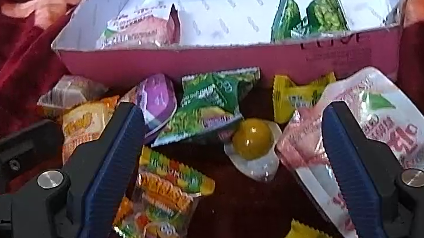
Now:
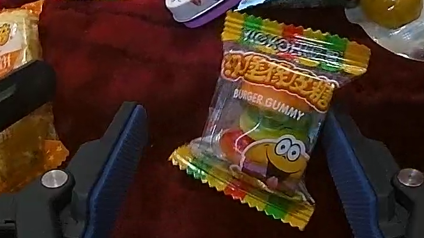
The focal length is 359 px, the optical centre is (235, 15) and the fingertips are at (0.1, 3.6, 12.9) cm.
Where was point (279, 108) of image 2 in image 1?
[162, 208]
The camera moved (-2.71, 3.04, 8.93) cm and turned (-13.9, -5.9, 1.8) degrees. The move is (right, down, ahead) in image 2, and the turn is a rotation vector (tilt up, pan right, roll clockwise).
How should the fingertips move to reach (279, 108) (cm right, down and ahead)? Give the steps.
In image 1: (162, 208)
Lens distortion: too large to triangulate
Depth ≈ 10.0 cm
Right of the camera = (x - centre x) · depth / focal length = (279 - 235) · 10.0 / 359 = 1.2 cm
Down from the camera = (y - centre y) · depth / focal length = (108 - 15) · 10.0 / 359 = 2.6 cm
From the fingertips = (right, down, depth) - fingertips = (1.2, 2.6, 10.0) - (0.1, 3.6, 12.9) = (1.1, -1.0, -2.9) cm
Is that point where the fingertips would close? maybe
